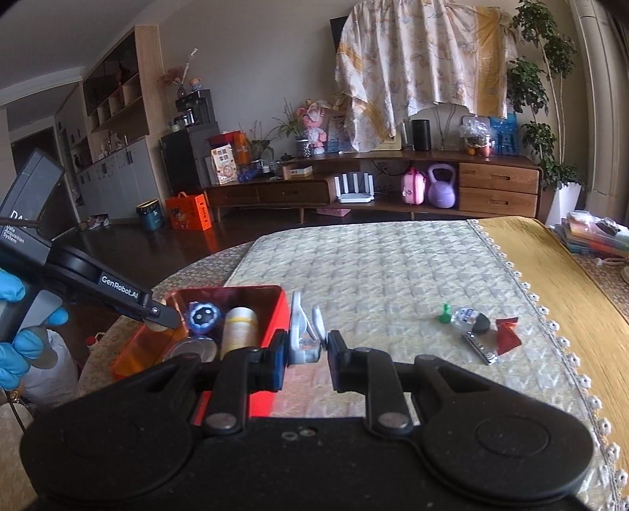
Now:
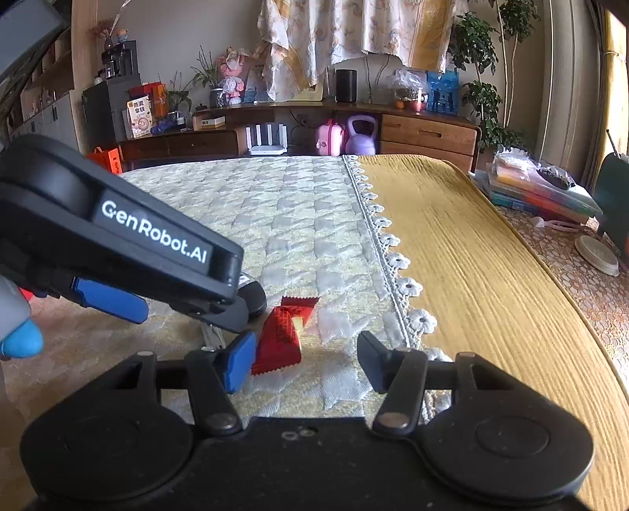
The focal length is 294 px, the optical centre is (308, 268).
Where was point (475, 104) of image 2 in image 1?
[533, 144]
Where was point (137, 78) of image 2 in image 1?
[215, 126]
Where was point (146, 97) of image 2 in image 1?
[229, 145]
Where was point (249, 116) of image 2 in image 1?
[335, 165]
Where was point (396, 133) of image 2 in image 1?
[471, 179]
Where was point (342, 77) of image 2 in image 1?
[417, 127]
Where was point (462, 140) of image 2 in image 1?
[527, 181]
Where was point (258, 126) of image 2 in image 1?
[344, 175]
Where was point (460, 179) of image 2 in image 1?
[547, 234]
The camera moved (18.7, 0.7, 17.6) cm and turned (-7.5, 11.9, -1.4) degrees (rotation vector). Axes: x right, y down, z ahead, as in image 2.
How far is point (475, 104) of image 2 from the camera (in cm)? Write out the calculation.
In image 1: (533, 144)
Lens distortion: too large to triangulate
Depth ≈ 122.2 cm
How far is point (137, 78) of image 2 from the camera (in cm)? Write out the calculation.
In image 1: (215, 126)
Lens distortion: too large to triangulate
Depth ≈ 175.1 cm
